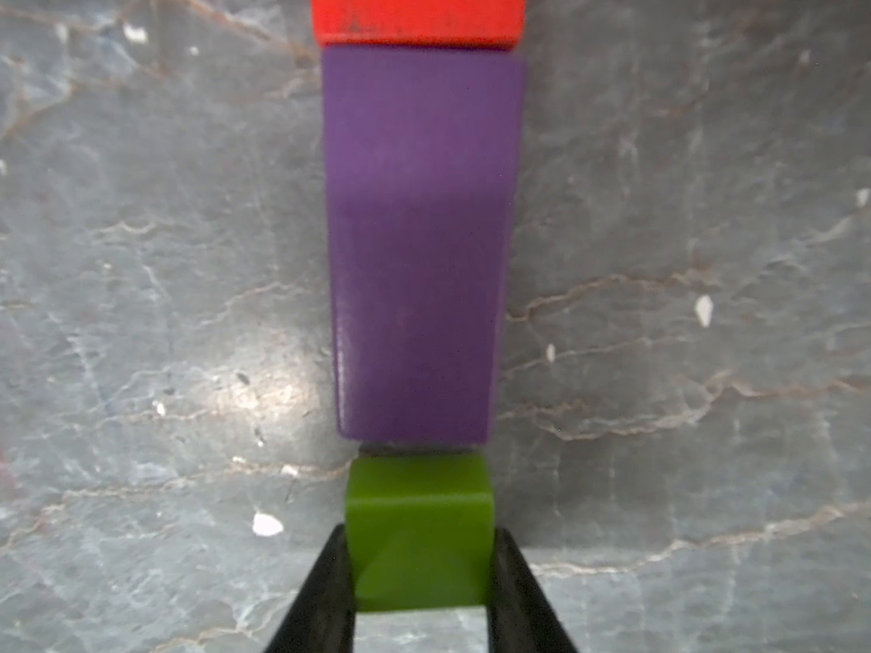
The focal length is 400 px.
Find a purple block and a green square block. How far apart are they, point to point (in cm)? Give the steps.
Purple block: at (439, 212), depth ≈ 6.1 cm
Green square block: at (419, 500), depth ≈ 8.1 cm
Difference across the image ≈ 5.0 cm
Depth difference = 8.1 - 6.1 = 2.0 cm
Straight-line distance = √(difference across the image² + depth difference²) = √(5.0² + 2.0²) = 5.4 cm
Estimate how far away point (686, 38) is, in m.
0.068
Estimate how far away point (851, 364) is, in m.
0.087
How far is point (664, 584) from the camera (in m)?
0.106
